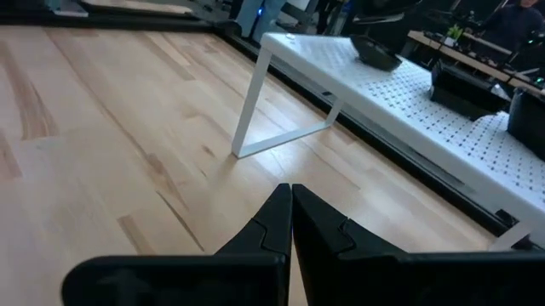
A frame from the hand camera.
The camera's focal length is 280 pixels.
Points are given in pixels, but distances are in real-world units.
need distance the spot at (x=461, y=123) to the spot at (x=333, y=92)
=> 0.121 meters.
So how far is the spot at (x=163, y=121) from the spot at (x=454, y=31)?
=> 3.135 meters.
Estimate, in the real 3D scene, the distance from the spot at (x=233, y=117) to the spot at (x=435, y=184).
=> 0.336 meters.
Is the spot at (x=233, y=117) nearer to the camera than the spot at (x=163, y=121), or the other way round?
=> The spot at (x=163, y=121).
Hey, which is nearer the camera, the spot at (x=523, y=38) or the spot at (x=333, y=92)?
=> The spot at (x=333, y=92).
